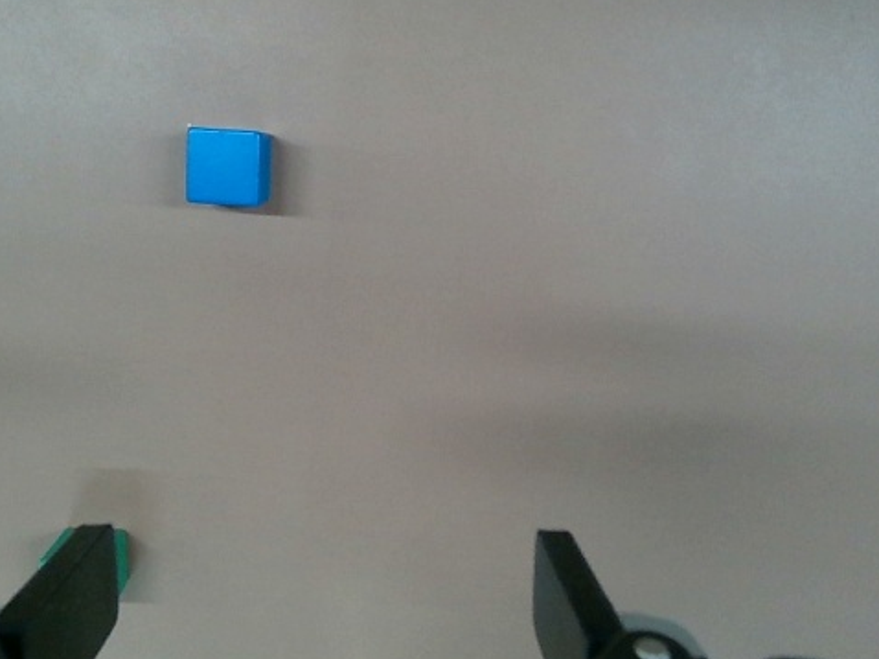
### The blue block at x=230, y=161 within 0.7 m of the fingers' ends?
Yes

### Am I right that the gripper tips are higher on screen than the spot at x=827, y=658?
Yes

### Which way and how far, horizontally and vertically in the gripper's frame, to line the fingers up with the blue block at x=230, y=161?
0.087 m to the left / 0.108 m up

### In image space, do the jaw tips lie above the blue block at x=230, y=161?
No

